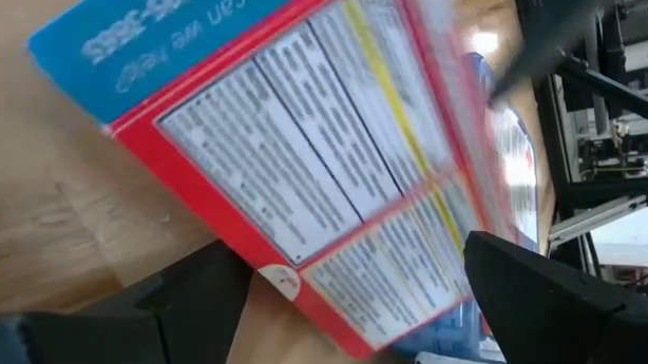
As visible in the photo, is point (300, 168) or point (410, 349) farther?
point (410, 349)

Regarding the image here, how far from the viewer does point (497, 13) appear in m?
0.369

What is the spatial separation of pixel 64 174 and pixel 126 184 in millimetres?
14

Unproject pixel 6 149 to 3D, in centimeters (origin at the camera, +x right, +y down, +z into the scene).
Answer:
(-7.0, -0.7, 7.6)

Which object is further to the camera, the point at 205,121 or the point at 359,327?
the point at 359,327

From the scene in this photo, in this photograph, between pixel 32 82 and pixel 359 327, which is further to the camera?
pixel 359 327

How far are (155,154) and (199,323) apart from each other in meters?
0.038

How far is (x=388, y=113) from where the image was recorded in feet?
0.289

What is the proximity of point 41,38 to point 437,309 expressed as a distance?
0.433 feet

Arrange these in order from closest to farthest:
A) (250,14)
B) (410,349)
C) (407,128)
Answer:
1. (250,14)
2. (407,128)
3. (410,349)

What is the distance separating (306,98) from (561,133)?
61.5 centimetres

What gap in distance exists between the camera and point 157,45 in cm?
6.8

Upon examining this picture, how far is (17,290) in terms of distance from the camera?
0.075m

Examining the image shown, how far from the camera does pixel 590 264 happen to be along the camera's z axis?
0.644 m

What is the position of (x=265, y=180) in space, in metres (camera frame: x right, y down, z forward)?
(-0.015, 0.000, 0.086)

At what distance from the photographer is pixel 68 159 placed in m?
0.083

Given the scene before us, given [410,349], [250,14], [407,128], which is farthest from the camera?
[410,349]

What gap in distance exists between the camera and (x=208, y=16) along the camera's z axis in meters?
0.068

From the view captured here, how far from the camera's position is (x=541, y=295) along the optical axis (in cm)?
7.1

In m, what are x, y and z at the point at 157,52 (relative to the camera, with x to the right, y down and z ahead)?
(-0.033, -0.026, 0.069)

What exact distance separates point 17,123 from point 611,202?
673 millimetres

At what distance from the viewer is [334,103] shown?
8.3 cm

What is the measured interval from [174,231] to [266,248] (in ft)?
0.096
